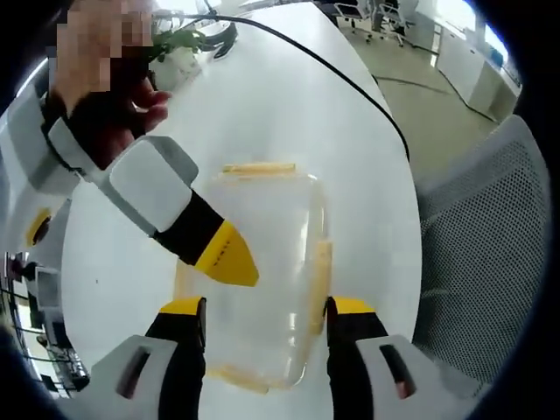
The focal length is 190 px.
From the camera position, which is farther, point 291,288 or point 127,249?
point 127,249

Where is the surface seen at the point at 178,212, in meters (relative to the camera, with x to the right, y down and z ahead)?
(-0.038, 0.000, 0.066)

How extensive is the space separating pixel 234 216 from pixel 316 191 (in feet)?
0.331

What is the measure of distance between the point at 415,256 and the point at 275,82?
355mm

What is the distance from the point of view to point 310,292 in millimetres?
173

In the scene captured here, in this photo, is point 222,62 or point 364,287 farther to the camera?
point 222,62

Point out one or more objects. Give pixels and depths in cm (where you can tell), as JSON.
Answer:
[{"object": "mesh chair", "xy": [481, 254]}, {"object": "clear container", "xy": [262, 280]}, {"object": "white tabletop", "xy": [289, 114], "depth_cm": 25.2}]

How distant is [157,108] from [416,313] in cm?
30.3

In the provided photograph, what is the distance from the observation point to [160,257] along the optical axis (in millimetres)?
232

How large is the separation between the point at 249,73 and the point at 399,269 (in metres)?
0.441

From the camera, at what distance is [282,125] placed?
247 mm

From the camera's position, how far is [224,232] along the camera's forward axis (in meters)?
0.081

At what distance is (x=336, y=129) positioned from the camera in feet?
0.734

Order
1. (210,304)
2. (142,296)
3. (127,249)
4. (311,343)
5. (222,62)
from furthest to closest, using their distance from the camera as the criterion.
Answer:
(222,62) > (127,249) > (142,296) > (210,304) > (311,343)

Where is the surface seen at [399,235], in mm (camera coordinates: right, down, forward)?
(133, 25, 165)

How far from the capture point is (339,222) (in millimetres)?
187

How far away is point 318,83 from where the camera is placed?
0.864 feet

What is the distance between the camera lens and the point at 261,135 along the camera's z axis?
0.821 feet
